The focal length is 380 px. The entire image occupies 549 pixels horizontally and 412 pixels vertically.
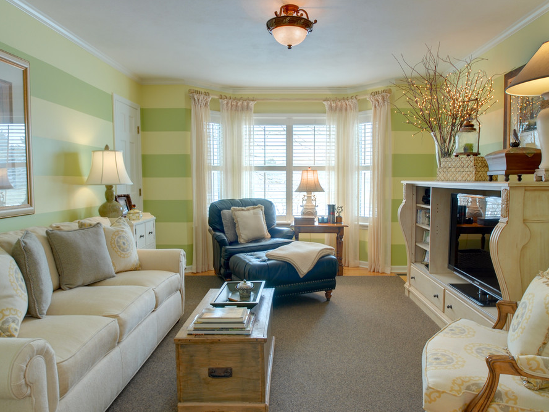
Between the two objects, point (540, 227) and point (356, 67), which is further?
point (356, 67)

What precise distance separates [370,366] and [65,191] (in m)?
2.86

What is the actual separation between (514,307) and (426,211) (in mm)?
1880

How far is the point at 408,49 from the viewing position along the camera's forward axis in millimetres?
3788

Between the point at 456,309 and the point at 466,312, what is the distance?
6.6 inches

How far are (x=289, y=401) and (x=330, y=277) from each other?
1782 millimetres

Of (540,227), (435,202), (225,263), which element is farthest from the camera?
(225,263)

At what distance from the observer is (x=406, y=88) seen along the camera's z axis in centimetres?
478

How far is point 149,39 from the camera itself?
3543 millimetres

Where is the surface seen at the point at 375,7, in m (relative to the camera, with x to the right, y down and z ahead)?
(0.75, -1.48, 2.85)

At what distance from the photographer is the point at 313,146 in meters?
5.47

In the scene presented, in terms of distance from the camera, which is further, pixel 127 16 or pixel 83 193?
pixel 83 193

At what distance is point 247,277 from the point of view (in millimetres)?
3592

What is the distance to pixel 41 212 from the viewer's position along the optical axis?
303 centimetres

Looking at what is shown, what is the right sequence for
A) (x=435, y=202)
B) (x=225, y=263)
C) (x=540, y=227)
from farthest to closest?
(x=225, y=263), (x=435, y=202), (x=540, y=227)

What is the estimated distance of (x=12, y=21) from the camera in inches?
109

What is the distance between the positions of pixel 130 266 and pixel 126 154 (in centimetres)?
201

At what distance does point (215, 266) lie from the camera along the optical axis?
15.5ft

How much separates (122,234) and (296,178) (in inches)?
115

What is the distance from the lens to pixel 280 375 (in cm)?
239

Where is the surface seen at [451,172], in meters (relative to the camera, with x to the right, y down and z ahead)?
(1.42, -0.27, 3.03)

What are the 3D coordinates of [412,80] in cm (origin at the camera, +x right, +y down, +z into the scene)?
(170, -155, 469)

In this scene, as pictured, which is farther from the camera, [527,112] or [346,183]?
[346,183]
